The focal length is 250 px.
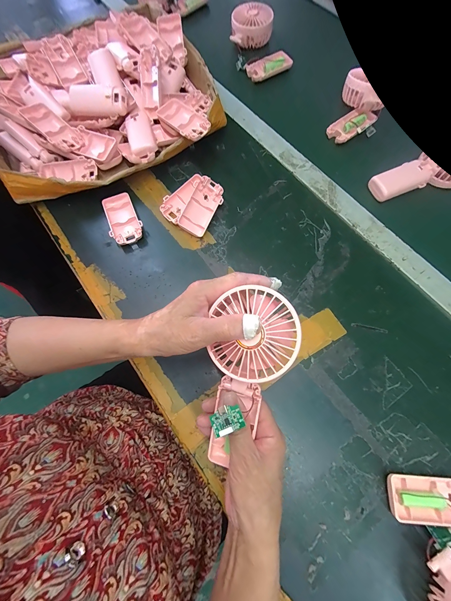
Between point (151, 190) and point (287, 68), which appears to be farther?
point (287, 68)

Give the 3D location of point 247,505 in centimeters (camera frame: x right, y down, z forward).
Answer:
(1.8, 17.0, 20.5)

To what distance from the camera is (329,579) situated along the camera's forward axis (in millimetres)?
266

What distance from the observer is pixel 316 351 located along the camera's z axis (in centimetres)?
34.4

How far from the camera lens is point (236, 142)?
466mm

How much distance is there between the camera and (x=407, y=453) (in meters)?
0.305

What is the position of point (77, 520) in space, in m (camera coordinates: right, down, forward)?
(-0.112, 0.167, 0.187)

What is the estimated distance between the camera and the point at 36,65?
17.97 inches

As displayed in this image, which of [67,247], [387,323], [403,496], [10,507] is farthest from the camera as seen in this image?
[67,247]

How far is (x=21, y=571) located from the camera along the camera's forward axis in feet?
0.497

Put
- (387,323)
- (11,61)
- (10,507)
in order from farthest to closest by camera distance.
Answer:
(11,61)
(387,323)
(10,507)

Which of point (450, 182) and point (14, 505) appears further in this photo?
point (450, 182)

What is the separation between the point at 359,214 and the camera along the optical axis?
40.7 cm

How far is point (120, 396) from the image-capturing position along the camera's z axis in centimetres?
40.9

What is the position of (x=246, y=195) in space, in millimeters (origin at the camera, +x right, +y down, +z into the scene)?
(36, -182, 429)

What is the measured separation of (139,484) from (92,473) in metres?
0.066

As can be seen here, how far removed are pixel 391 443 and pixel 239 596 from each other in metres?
0.231

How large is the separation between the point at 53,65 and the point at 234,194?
1.334ft

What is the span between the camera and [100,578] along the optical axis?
6.77 inches

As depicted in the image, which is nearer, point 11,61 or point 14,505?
point 14,505

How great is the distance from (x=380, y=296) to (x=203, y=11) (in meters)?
0.831

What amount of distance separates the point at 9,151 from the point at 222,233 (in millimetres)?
423

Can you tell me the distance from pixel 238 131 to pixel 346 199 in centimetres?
24.0
